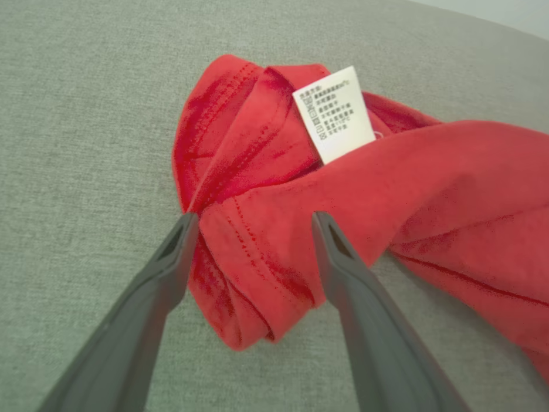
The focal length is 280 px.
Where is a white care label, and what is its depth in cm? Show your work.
Location: (334, 113)
Endpoints: (321, 78), (354, 149)
Span in pixels = √((354 - 321)² + (149 - 78)²) = 78 px
True span ≈ 3.3 cm
Depth = focal length × true span / span in pixels = 280 × 3.3 / 78 = 11.8 cm
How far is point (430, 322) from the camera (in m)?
0.135
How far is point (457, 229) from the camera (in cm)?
12.3
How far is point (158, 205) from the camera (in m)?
0.136
